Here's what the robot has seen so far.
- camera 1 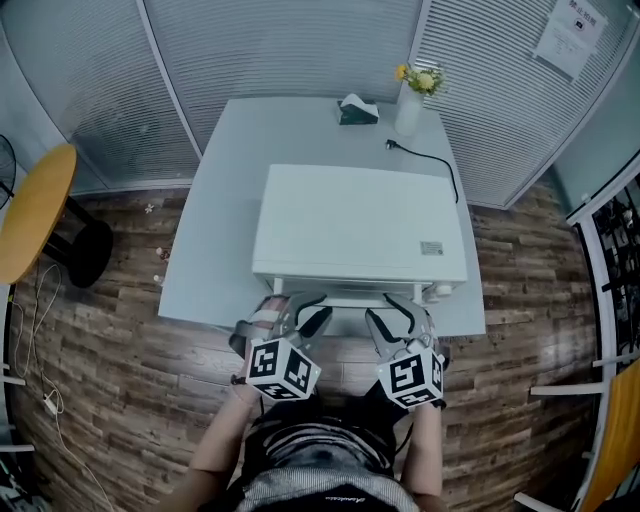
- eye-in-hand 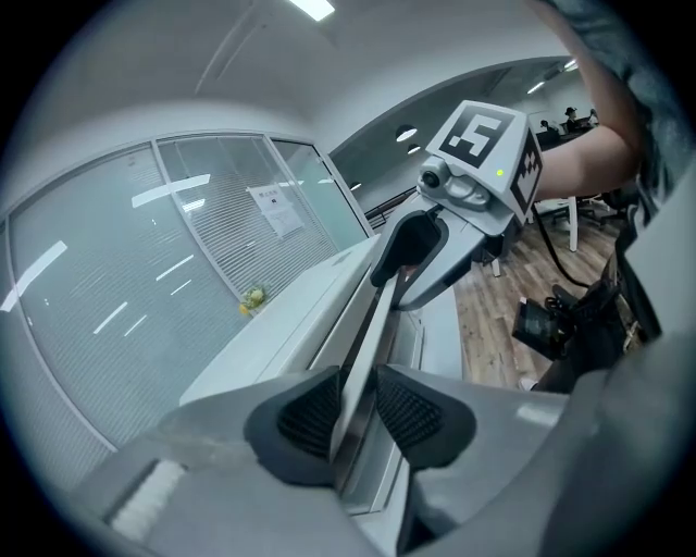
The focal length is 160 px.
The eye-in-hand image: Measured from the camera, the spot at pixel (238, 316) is 82.6 centimetres away.
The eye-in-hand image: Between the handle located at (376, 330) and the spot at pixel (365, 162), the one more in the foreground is the handle located at (376, 330).
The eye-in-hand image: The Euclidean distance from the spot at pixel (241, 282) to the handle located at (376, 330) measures 102.3 centimetres.
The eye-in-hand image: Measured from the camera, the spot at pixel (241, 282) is 88.5 centimetres away.
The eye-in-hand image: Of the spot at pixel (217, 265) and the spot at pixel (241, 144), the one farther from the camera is the spot at pixel (241, 144).
